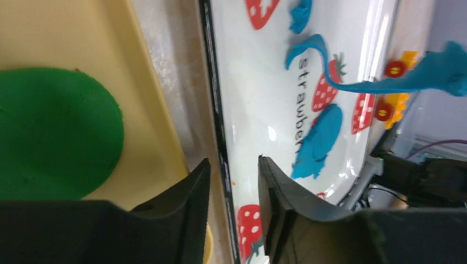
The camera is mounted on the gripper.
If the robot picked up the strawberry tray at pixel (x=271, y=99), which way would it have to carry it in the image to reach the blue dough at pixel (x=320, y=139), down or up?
down
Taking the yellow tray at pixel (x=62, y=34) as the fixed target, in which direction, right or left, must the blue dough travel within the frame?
left
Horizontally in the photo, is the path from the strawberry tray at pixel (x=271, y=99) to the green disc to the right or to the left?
left
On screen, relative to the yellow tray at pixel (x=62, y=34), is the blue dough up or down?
down
